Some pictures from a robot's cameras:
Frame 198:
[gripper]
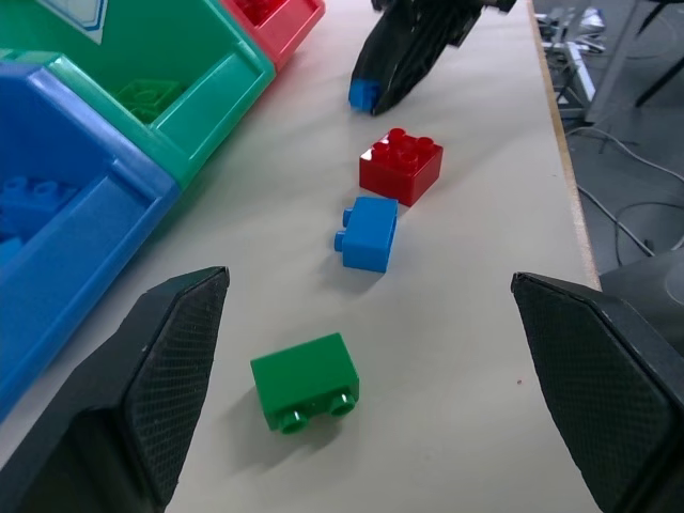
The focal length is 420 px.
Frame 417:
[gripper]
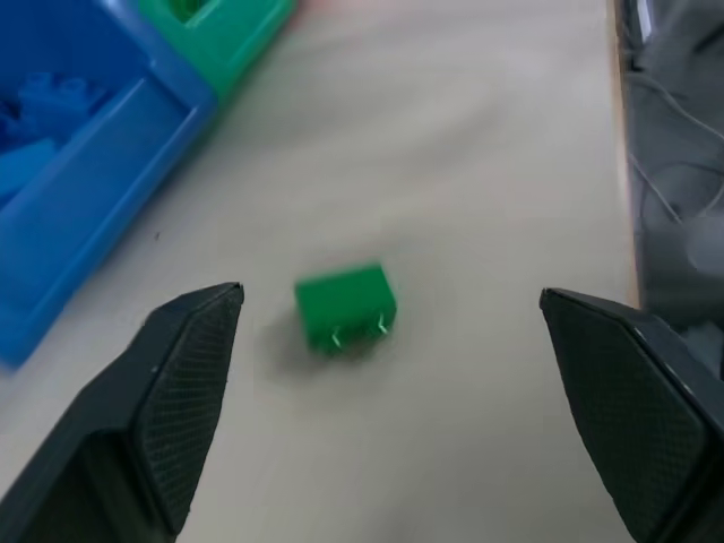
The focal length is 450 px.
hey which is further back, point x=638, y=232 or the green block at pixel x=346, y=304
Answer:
Point x=638, y=232.
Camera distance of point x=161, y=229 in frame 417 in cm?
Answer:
About 18 cm.
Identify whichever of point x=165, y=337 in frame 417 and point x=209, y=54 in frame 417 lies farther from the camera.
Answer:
Point x=209, y=54 in frame 417.
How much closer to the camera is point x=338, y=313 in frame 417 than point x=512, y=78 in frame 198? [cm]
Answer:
15 cm.
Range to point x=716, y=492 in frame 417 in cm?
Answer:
About 6 cm.
